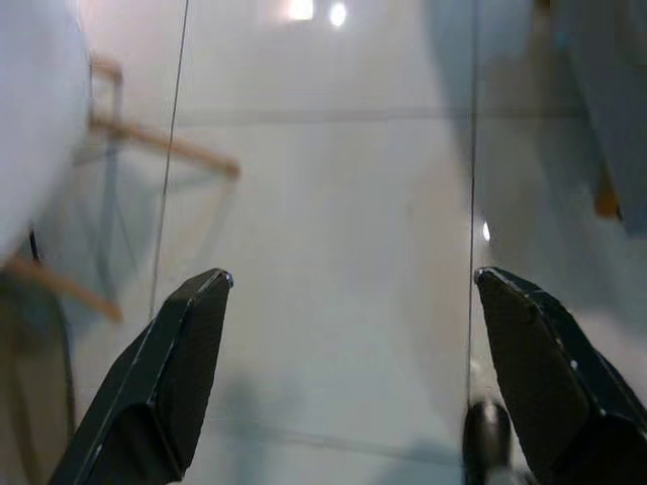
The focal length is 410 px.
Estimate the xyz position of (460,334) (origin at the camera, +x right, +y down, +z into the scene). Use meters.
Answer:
(0.212, 0.154, 0.665)

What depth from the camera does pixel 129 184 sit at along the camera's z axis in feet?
2.88

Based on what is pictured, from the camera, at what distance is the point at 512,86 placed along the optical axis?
738 mm

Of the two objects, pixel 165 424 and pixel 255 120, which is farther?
pixel 255 120

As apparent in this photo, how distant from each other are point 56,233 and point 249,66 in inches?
22.04

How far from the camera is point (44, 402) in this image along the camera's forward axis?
79.2cm

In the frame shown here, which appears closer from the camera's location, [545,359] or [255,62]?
[545,359]

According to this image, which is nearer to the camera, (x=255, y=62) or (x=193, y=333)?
(x=193, y=333)

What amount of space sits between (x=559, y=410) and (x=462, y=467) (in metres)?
0.67

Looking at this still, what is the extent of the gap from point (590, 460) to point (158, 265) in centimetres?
85.6

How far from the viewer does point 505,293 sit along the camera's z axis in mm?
96

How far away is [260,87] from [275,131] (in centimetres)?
10.1

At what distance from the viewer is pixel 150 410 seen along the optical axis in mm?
66

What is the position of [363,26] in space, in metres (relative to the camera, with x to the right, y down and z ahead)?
(0.070, -0.418, 0.820)

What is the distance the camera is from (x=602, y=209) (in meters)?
0.66

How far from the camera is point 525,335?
0.09 metres

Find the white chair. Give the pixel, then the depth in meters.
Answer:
[29, 112], 0.393 meters

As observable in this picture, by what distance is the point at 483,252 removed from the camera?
2.224 ft
